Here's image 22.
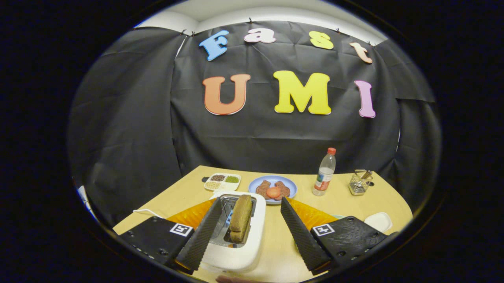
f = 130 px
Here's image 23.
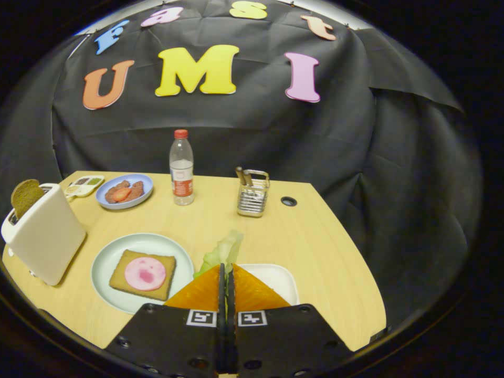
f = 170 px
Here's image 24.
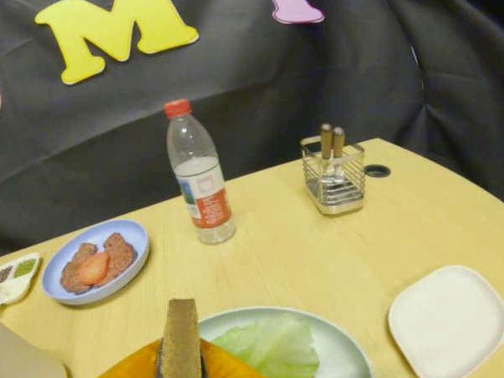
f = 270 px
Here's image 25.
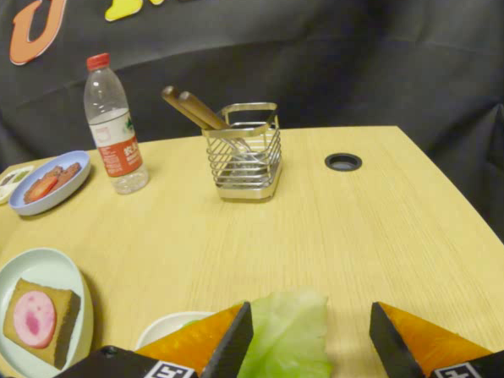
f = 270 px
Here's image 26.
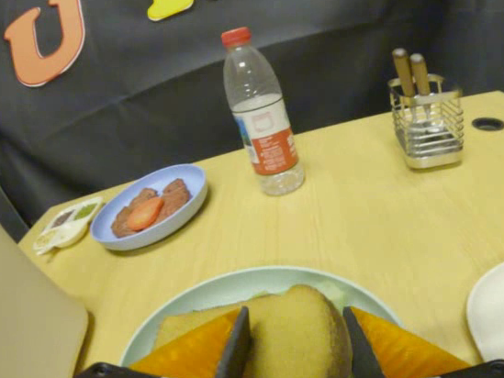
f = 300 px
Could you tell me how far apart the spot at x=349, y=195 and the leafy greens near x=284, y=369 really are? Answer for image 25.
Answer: 254 mm.
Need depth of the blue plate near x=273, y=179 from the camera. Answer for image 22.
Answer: 598 mm.
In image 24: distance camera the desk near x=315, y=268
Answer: 315 mm.
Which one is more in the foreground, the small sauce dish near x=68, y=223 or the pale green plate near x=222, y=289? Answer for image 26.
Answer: The pale green plate.
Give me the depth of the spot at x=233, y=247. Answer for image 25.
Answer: 278 mm.
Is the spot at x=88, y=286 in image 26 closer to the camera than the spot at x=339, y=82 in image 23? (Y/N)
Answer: Y.
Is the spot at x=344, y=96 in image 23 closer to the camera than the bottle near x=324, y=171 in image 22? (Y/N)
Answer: N.
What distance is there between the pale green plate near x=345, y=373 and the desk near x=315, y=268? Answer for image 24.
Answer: 161 mm.
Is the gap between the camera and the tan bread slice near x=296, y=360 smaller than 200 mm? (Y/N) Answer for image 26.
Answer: Y.
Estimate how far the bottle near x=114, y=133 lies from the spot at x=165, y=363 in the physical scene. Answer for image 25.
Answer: 362 mm.
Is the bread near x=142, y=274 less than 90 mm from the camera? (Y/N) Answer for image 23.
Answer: N.
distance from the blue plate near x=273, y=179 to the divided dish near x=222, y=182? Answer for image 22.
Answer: 247 mm.
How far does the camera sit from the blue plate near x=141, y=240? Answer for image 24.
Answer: 413 mm.
